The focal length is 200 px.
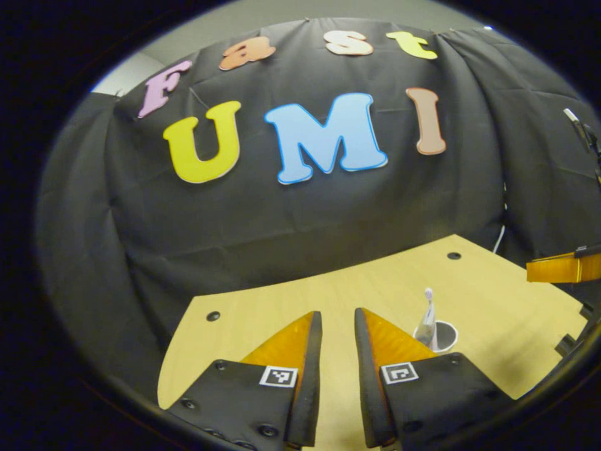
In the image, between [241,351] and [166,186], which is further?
[166,186]

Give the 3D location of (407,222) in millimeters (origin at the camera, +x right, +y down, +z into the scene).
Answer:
(439, -14, 730)

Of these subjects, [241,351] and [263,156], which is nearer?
[241,351]

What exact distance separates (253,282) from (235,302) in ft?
0.49

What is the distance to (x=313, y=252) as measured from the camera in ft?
2.60

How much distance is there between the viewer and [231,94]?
0.51 meters

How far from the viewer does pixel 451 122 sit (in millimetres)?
490

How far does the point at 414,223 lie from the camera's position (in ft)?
2.39

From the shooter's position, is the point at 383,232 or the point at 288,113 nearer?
the point at 288,113

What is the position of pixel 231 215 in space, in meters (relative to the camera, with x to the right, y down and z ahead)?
(-0.262, -0.044, 0.723)

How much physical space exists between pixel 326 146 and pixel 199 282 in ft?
2.70

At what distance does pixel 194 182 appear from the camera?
2.144 feet

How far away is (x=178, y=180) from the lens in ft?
2.14

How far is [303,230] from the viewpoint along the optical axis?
753mm

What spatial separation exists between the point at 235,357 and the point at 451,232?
1000mm

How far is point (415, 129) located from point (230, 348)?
1.02m

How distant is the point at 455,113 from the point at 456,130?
0.09 metres

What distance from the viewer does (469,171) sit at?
20.93 inches

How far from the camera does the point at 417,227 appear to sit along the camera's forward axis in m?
0.74

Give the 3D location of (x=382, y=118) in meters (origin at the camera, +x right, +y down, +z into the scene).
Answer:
(0.264, -0.423, 0.543)

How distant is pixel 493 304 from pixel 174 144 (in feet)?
3.84
